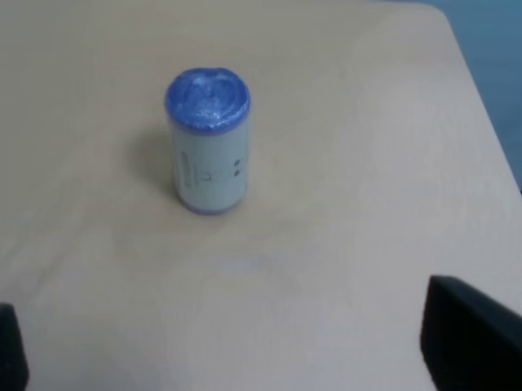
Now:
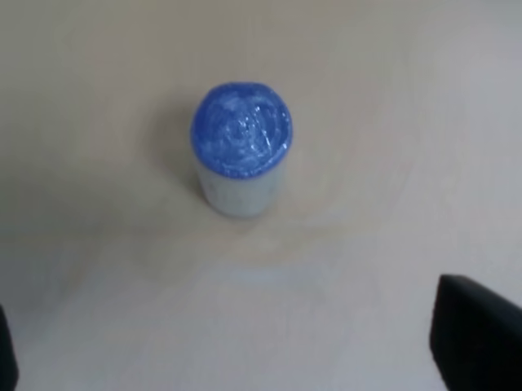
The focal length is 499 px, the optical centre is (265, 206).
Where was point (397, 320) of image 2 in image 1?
[363, 295]
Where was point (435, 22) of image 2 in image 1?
[368, 75]
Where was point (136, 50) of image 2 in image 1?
[123, 97]
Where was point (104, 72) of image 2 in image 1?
[95, 112]
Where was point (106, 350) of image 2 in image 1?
[80, 331]
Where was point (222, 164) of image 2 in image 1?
[191, 119]
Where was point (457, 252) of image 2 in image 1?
[410, 237]
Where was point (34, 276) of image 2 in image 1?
[16, 268]
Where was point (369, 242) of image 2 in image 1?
[330, 231]
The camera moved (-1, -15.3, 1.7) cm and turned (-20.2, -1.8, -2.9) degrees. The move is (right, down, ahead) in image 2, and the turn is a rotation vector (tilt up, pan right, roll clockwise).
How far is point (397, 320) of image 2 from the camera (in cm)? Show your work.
Match in image 1: (363, 295)
Lens distortion: small
With the camera's turn undone = (363, 295) rotated by (20.2, 1.8, 2.9) degrees = (379, 123)
Shift in y = 123 - 320 = -197 px
Pixels from centre = 123 - 206 = -83 px
Depth = (focal length × move down - pixels from centre × move ahead) / shift = (499 × (-15.3) - (-83) × 1.7) / (-197) = (-7634.7 - (-141.1)) / (-197) = -7493.6 / (-197) = 38.0 cm
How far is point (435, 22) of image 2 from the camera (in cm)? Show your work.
Match in image 1: (368, 75)
Lens distortion: small
With the camera's turn undone = (368, 75) rotated by (20.2, 1.8, 2.9) degrees = (417, -137)
Shift in y = -137 - 22 = -159 px
Pixels from centre = -137 - 206 = -343 px
Depth = (focal length × move down - pixels from centre × move ahead) / shift = (499 × (-15.3) - (-343) × 1.7) / (-159) = (-7634.7 - (-583.1)) / (-159) = -7051.6 / (-159) = 44.3 cm
